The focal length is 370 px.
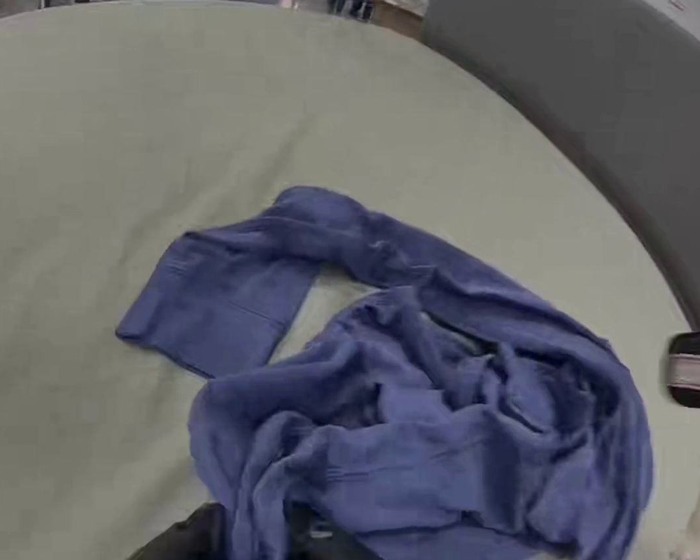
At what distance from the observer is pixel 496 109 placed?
2.774 ft

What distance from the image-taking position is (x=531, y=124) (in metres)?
0.908

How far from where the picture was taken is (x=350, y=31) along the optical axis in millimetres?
958

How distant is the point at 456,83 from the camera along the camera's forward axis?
0.874 metres

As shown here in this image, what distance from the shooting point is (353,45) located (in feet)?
2.698
